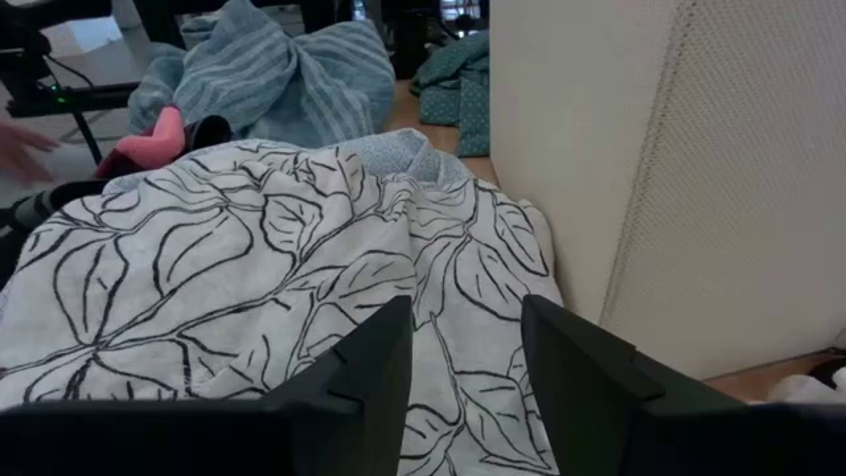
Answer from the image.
How far must the end effector travel sideways and vertically to aim directly at the light blue patterned garment at (298, 90)? Report lengths in mm.
Answer:
Left 156 mm / up 43 mm.
How far past the fingertips, in the pointing direction, is the white cloth at (198, 278)? Report lengths in mm.
Answer:
About 52 mm.
Tell me whether the jaws would still fall short of the light blue patterned garment at (298, 90) once pushed 300 mm along their axis.
Answer:
Yes.
Camera view: the white cloth at (198, 278) left or right of the gripper?
Answer:
Left.
